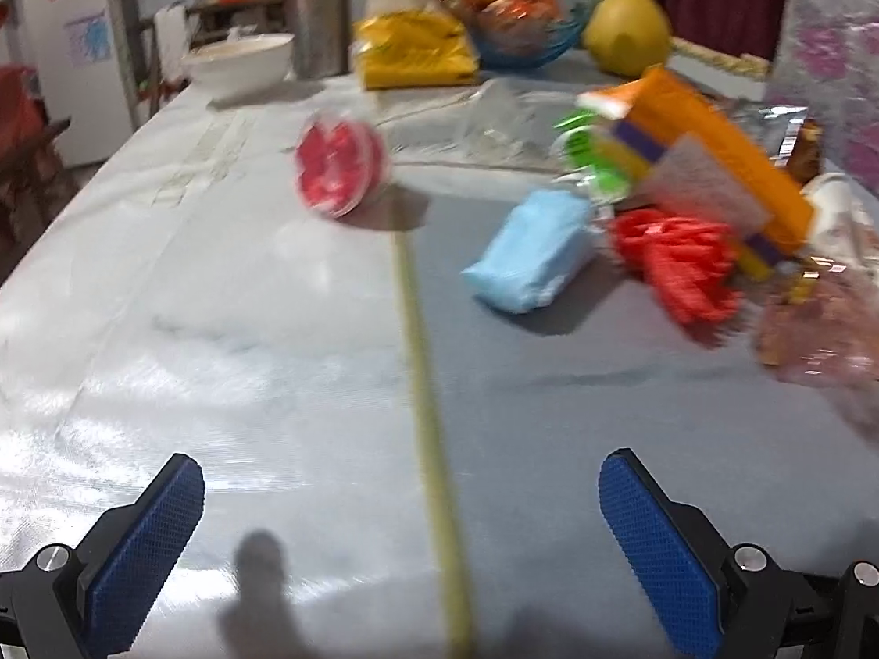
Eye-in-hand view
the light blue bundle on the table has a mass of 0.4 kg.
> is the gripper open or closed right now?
wide open
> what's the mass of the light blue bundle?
the light blue bundle has a mass of 0.4 kg.
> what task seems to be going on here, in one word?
grasping
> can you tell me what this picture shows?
a gripper with two blue-padded fingers is over a long covered table with a light blue bundle, a red bundle, an orange packet, a white bowl and other odds and ends on it.
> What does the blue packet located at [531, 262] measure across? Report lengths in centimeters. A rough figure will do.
4 cm
